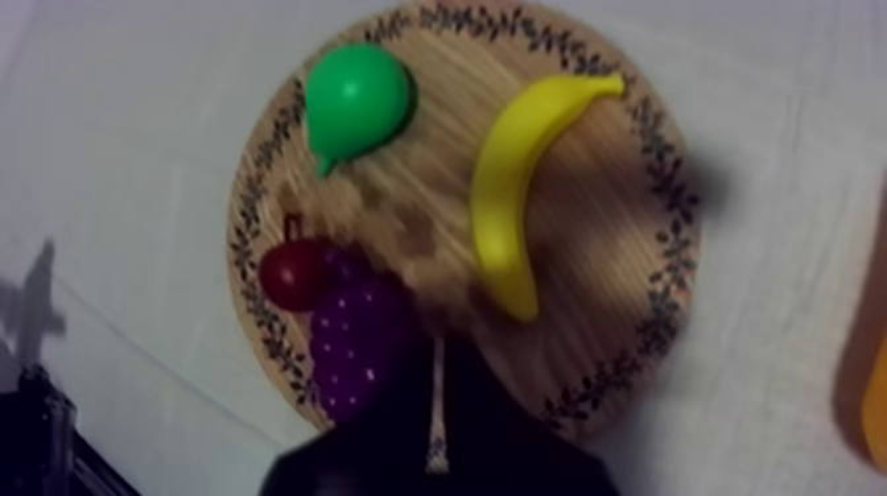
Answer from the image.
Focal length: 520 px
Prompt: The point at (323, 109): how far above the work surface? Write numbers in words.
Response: fifty-four millimetres

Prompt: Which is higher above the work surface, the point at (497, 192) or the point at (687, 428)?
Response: the point at (497, 192)

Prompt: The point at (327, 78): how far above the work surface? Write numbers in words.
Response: sixty millimetres

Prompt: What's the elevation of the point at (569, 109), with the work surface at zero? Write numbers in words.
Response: thirty millimetres

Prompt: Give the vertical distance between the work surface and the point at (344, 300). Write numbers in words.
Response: forty-seven millimetres

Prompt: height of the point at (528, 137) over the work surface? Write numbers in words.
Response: thirty-seven millimetres

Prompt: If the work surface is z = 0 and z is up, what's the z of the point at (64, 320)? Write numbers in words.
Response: zero millimetres

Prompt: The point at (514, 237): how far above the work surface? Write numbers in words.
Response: thirty-four millimetres

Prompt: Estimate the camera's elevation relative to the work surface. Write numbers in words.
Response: two hundred ninety-seven millimetres

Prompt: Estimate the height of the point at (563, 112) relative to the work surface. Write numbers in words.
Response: thirty-two millimetres

